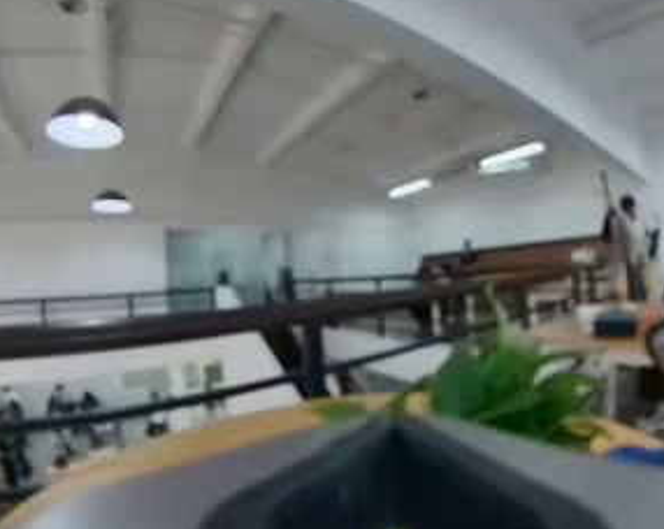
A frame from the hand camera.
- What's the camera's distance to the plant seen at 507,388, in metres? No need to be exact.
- roughly 0.23 metres
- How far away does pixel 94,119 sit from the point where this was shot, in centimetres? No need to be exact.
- roughly 205 centimetres
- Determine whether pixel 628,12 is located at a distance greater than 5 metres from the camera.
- no
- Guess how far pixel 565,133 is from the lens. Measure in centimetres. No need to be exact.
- roughly 249 centimetres
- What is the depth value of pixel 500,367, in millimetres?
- roughly 247 millimetres
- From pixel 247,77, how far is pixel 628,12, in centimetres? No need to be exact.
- roughly 451 centimetres
